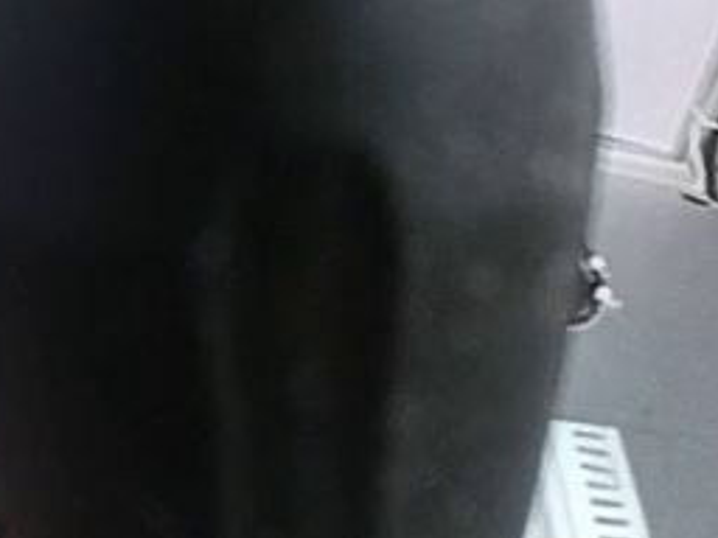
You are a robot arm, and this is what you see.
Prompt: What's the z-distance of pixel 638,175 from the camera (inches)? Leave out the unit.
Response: 28.2

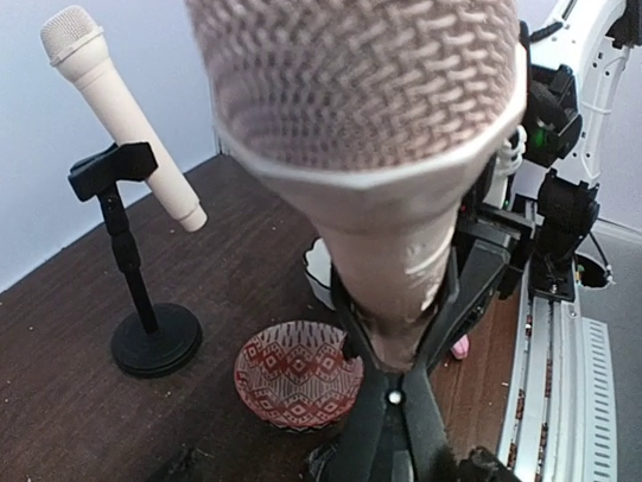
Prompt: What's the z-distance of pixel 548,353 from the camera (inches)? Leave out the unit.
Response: 16.0

